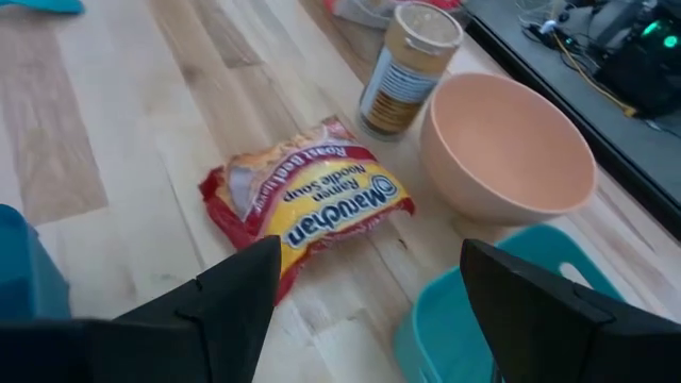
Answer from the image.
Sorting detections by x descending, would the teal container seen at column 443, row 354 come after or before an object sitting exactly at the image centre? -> before
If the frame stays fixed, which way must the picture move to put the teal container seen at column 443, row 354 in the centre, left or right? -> left
